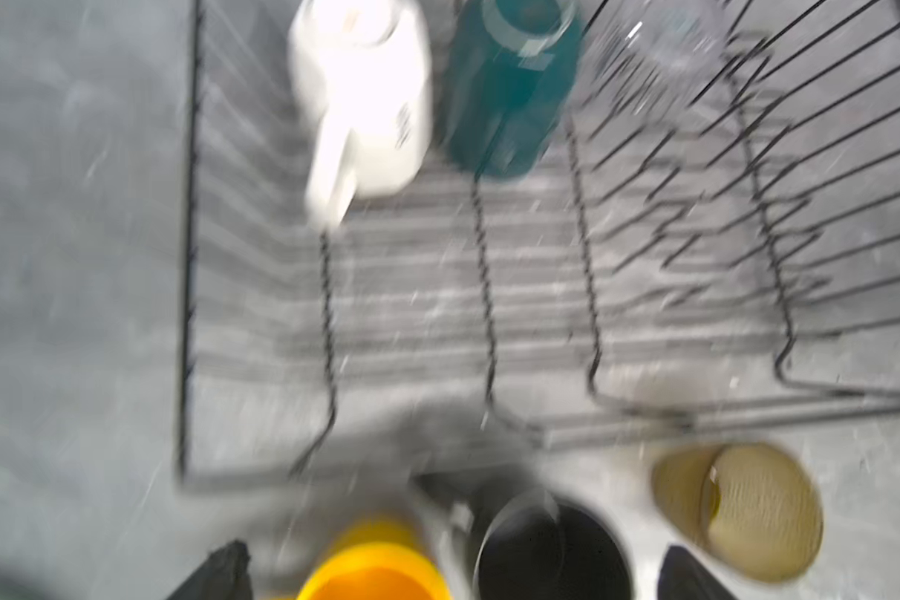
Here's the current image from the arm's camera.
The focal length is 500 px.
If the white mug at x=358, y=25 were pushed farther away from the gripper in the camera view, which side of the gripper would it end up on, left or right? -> left
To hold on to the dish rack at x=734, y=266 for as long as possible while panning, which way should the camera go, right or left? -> right
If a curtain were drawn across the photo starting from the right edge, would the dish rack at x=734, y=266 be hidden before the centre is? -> yes
